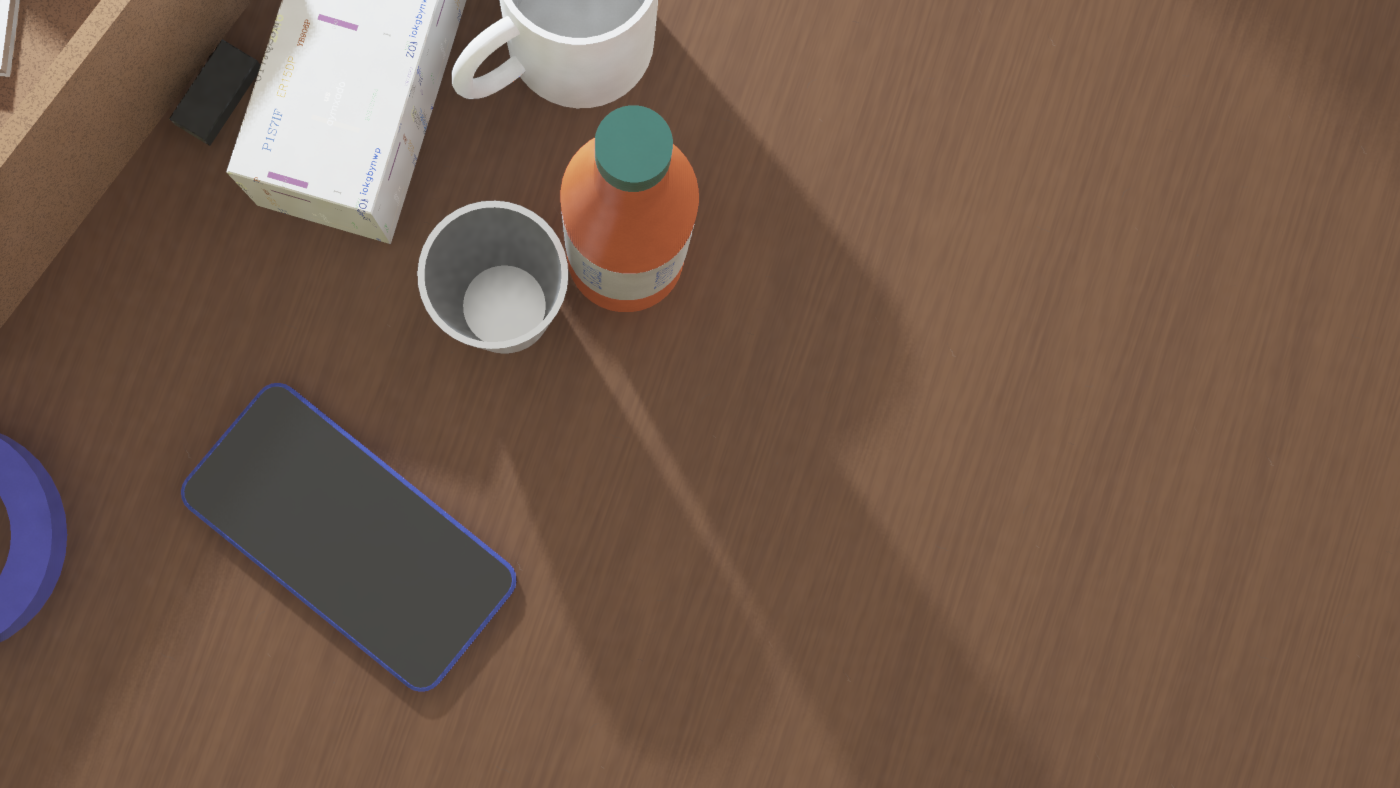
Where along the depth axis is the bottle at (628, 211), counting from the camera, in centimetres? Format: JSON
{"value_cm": 71.4}
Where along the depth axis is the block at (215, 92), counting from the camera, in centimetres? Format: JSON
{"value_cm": 87.9}
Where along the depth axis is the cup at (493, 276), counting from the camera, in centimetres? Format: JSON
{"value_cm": 88.7}
